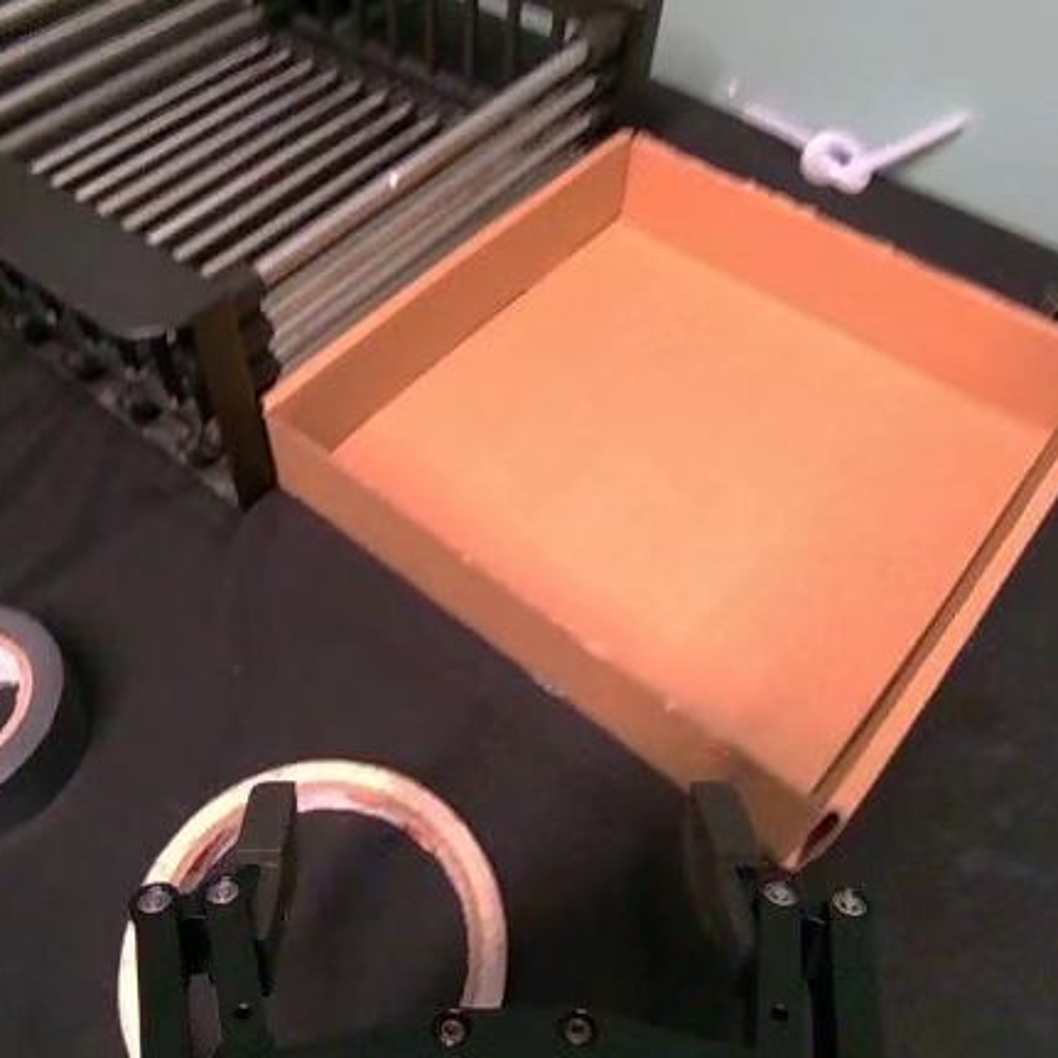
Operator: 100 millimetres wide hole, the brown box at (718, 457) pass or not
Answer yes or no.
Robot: No.
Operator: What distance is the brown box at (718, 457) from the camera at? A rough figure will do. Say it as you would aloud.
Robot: Three hundred thirty-five millimetres.
